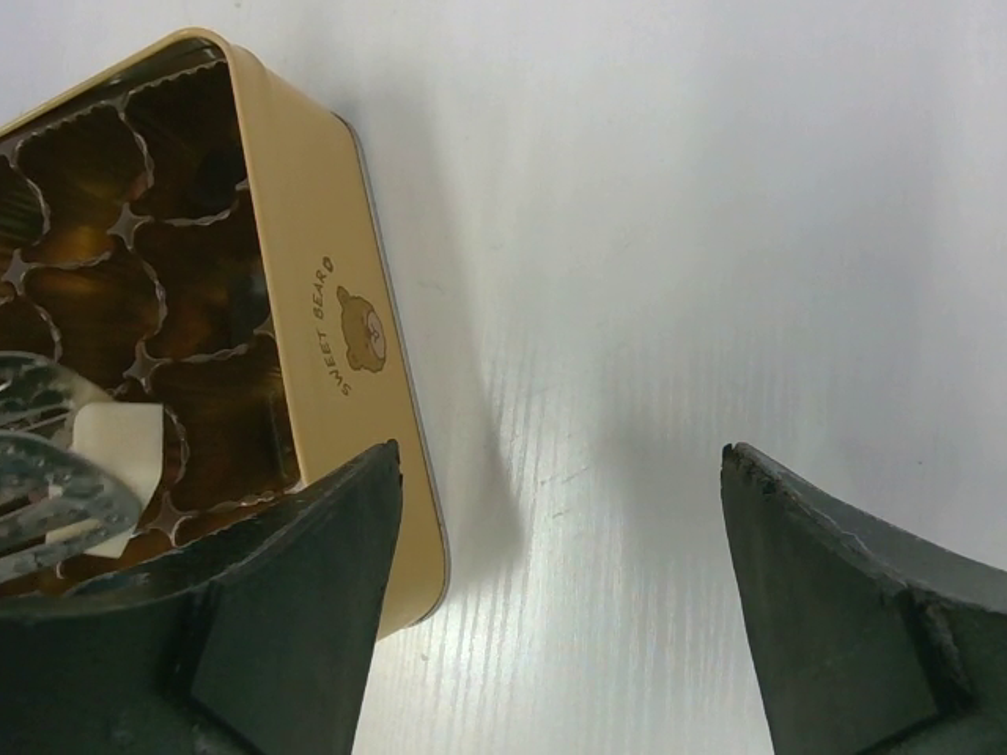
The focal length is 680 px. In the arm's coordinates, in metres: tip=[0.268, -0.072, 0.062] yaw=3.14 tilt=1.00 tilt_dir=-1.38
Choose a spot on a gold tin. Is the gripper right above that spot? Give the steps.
Gold tin: at (52, 258)
Where the gripper would land: (620, 451)
Gap right in the picture ≈ -0.184 m
Gap up in the picture ≈ 0.065 m
Picture right, in the arm's axes = (cos(yaw), sin(yaw)) = (cos(3.14), sin(3.14)) = (-1.000, 0.002)
Picture up, in the arm's axes = (-sin(yaw), cos(yaw)) = (-0.002, -1.000)
Move = gap right · picture right + gap up · picture up = -0.184 · (-1.000, 0.002) + 0.065 · (-0.002, -1.000) = (0.184, -0.065) m
Goal = tip + move = (0.268, -0.072) + (0.184, -0.065) = (0.452, -0.137) m
Length of the move = √(0.184² + (-0.065)²) = 0.195 m
Lined up (within 0.02 m)? 0.195 ≥ 0.02, so no
